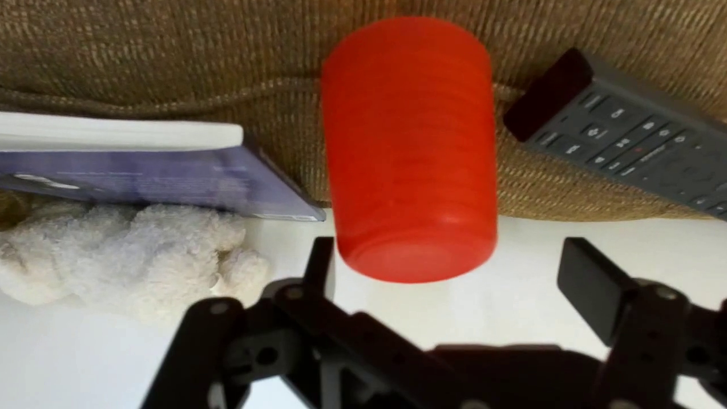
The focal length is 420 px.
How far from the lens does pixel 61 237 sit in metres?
0.280

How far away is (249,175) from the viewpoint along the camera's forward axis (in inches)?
7.61

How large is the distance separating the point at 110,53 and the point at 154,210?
0.129 meters

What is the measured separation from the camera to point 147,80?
182 millimetres

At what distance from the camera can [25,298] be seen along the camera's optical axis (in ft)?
0.934

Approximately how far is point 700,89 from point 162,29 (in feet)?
0.774

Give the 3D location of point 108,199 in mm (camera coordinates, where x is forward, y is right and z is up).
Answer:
(279, -169, 3)

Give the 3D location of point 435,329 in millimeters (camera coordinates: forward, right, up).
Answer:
(371, 64, -111)

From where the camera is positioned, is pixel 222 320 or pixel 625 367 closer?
pixel 625 367

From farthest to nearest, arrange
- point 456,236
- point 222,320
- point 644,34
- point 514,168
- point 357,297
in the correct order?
point 357,297
point 514,168
point 644,34
point 456,236
point 222,320

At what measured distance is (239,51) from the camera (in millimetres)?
177

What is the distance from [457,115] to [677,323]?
8.5 centimetres

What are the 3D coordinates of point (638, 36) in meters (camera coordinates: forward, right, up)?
(0.173, 0.114, 0.069)

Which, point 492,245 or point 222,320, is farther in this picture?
point 492,245

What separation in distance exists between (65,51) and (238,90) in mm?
69

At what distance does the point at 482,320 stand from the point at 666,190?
8.06 inches

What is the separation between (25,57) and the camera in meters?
0.175

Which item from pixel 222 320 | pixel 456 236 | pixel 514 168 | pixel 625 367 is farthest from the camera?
pixel 514 168

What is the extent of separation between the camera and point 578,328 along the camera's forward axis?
0.377 meters

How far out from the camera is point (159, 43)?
0.171 m

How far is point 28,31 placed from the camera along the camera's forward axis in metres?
0.168

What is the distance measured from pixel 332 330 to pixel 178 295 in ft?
0.683

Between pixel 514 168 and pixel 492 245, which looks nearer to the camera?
pixel 492 245
